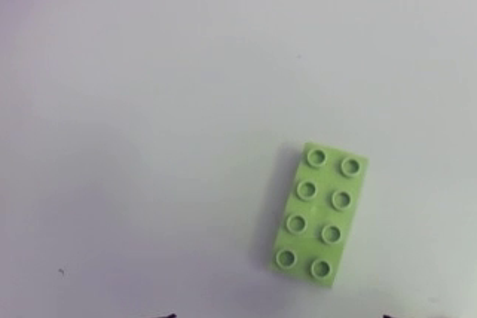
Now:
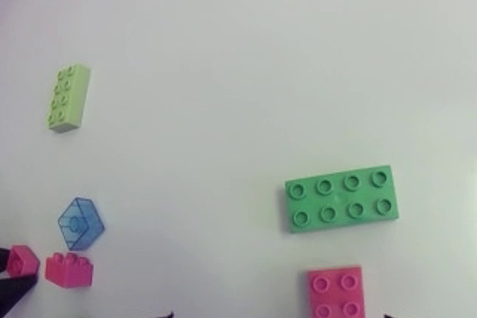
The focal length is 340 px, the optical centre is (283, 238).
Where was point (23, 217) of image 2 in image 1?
out of view
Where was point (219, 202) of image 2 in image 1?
out of view
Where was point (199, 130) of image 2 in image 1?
out of view
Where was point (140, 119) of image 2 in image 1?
out of view
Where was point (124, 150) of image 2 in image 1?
out of view
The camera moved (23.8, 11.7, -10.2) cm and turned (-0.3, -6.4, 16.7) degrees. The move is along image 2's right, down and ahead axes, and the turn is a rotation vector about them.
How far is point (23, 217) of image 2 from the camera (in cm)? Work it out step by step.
Match in image 1: out of view, so can't triangulate
Estimated depth ≈ 28.6 cm
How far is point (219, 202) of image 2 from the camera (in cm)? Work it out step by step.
Match in image 1: out of view, so can't triangulate
Estimated depth ≈ 22.9 cm
